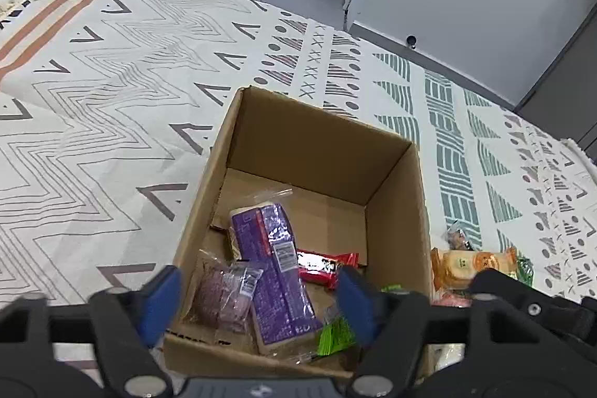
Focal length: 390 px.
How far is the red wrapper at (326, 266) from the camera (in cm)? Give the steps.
Physical size ≈ 2.6 cm
Edge pixels: (326, 287), (327, 255)
Apparent size = sqrt((327 - 326)^2 + (287 - 255)^2) = 32 px
Depth = focal length * physical size / apparent size = 390 * 2.6 / 32 = 31.7 cm
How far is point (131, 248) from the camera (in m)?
0.290
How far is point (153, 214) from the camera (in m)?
0.314
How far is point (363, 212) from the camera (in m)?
0.361
